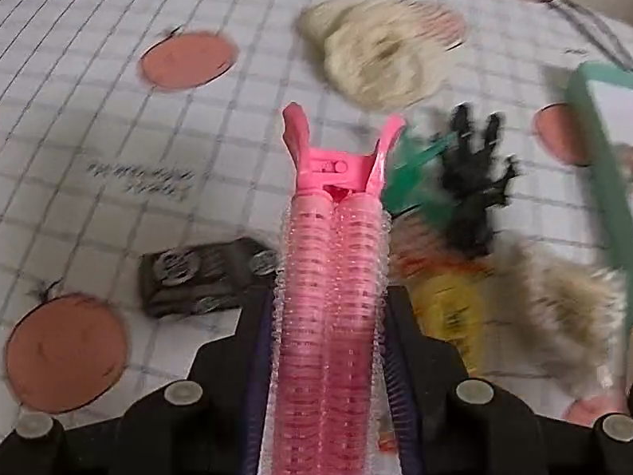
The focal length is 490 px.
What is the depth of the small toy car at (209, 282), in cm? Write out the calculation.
Real size ≈ 3.1 cm
Edges: (203, 244), (215, 311)
Apparent size = √((215 - 203)² + (311 - 244)²) = 68 px
Distance = focal length · real size / apparent size = 490 · 3.1 / 68 = 22.3 cm
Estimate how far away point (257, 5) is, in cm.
38.4
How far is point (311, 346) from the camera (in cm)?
10.7
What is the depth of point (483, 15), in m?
0.413
